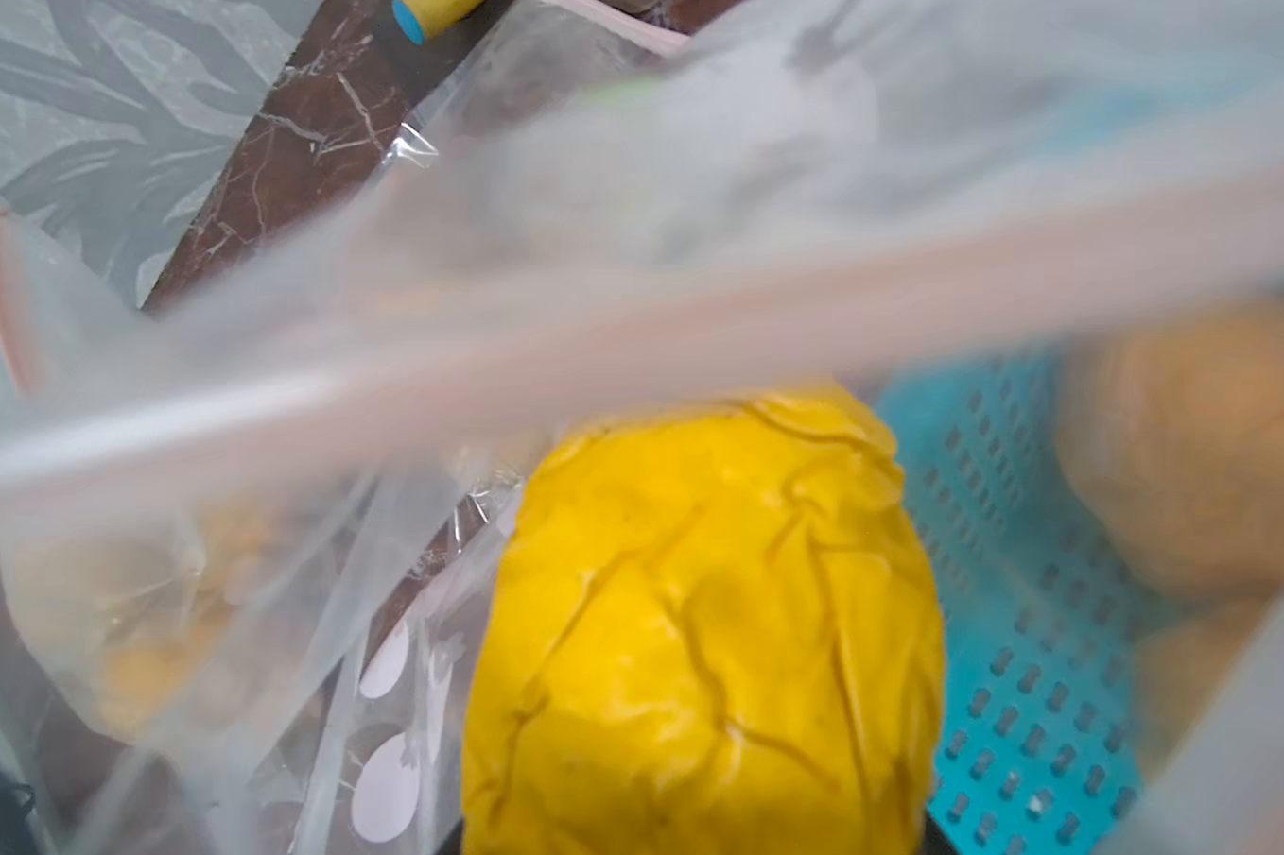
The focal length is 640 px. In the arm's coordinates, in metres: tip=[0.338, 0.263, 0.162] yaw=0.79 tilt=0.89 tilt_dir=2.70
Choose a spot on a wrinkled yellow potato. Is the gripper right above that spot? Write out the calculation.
Wrinkled yellow potato: at (703, 687)
Spot straight below the gripper: (694, 806)
Error right in the picture ~ 0.016 m
Error up in the picture ~ 0.015 m
Picture right, in the arm's axes = (cos(yaw), sin(yaw)) = (cos(0.79), sin(0.79)) = (0.704, 0.710)
Picture up, in the arm's axes = (-sin(yaw), cos(yaw)) = (-0.710, 0.704)
Move = error right * picture right + error up * picture up = 0.016 * (0.704, 0.710) + 0.015 * (-0.710, 0.704) = (0.001, 0.022) m
New position = tip + move = (0.338, 0.263) + (0.001, 0.022) = (0.339, 0.285) m
Distance to move = sqrt(0.001**2 + 0.022**2) = 0.022 m
Lined up (within 0.02 m)? 0.022 >= 0.02, so no
